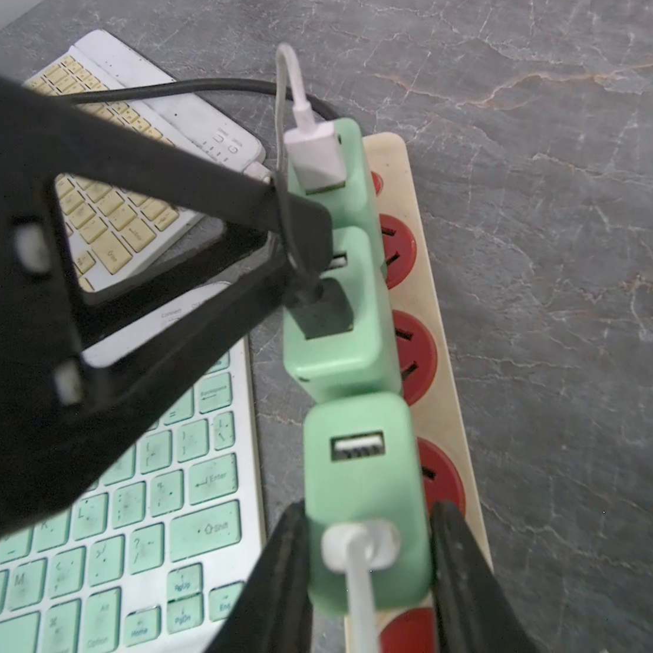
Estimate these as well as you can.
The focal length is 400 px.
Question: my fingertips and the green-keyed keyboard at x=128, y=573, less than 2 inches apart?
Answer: no

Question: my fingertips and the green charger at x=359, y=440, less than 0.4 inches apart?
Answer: no

